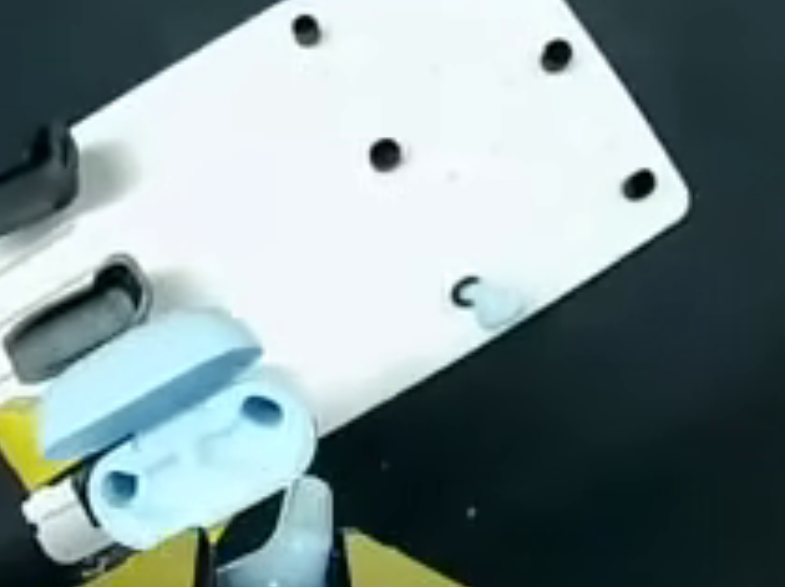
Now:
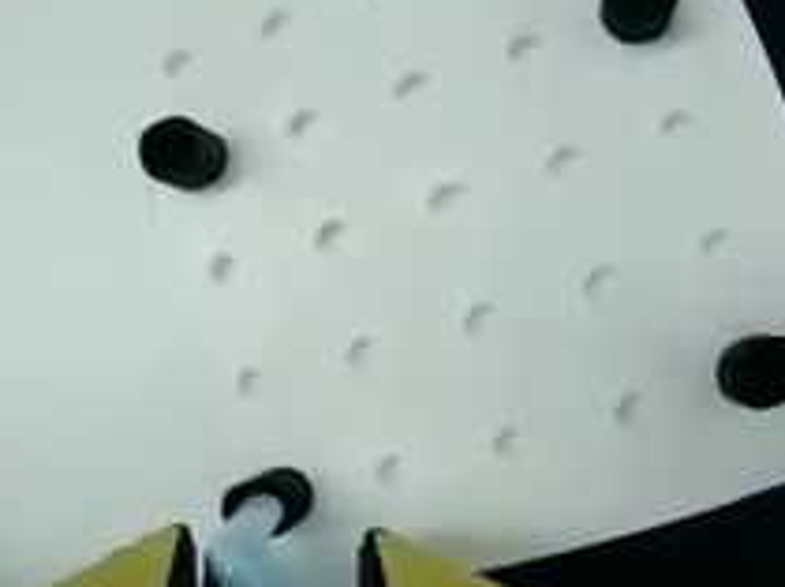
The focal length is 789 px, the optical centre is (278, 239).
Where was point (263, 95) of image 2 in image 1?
[408, 124]
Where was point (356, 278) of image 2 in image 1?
[472, 192]
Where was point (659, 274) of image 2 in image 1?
[588, 162]
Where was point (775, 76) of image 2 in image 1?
[613, 74]
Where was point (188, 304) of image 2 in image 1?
[400, 223]
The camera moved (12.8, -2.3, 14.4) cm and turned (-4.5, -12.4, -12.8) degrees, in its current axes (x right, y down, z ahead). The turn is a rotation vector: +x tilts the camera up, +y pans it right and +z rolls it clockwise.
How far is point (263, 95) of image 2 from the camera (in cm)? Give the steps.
Match in image 1: (408, 124)
Lens distortion: small
Without the rotation = (408, 124) rotated by (4.5, 12.4, 12.8) degrees = (627, 105)
Disparity in x = 627 - 263 = 364 px
Pixels from centre = 627 - 278 = 349 px
Depth = (focal length · move right - pixels from centre · move ahead) / disparity = (789 · 12.8 - 349 · 14.4) / 364 = (10099.2 - 5025.6) / 364 = 5073.6 / 364 = 13.9 cm
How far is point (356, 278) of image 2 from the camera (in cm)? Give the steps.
Match in image 1: (472, 192)
Lens distortion: small
Without the rotation = (472, 192) rotated by (4.5, 12.4, 12.8) degrees = (681, 192)
Disparity in x = 681 - 356 = 325 px
Pixels from centre = 681 - 278 = 403 px
Depth = (focal length · move right - pixels from centre · move ahead) / disparity = (789 · 12.8 - 403 · 14.4) / 325 = (10099.2 - 5803.2) / 325 = 4296 / 325 = 13.2 cm
